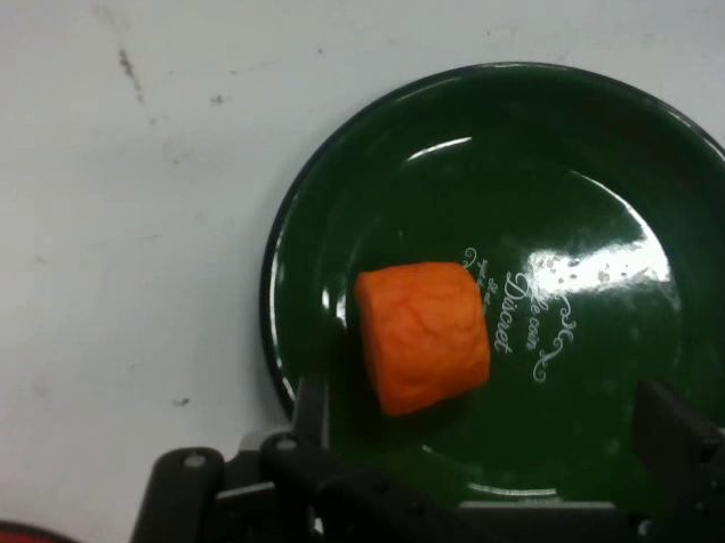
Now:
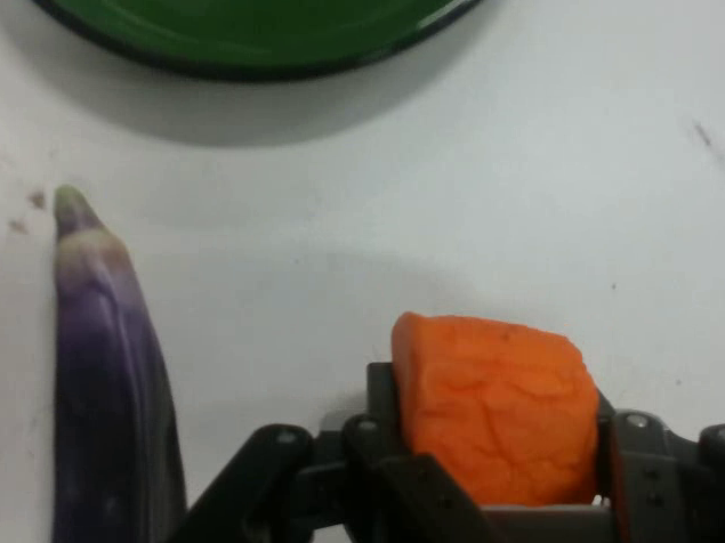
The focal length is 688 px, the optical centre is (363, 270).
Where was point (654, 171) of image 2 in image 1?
out of view
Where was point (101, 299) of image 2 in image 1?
out of view
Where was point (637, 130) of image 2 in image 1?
out of view
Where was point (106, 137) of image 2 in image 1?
out of view
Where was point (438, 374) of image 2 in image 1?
moved
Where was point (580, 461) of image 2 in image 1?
moved
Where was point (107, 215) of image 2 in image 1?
out of view
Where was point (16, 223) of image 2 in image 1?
out of view
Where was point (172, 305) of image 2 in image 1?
out of view
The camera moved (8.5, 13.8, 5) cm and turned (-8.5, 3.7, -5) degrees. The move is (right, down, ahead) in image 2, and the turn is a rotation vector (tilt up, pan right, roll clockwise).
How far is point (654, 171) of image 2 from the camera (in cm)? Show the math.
Match in image 1: out of view, so can't triangulate
Depth: about 25.3 cm
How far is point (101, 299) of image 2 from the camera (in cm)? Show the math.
Match in image 1: out of view, so can't triangulate
Depth: about 21.1 cm
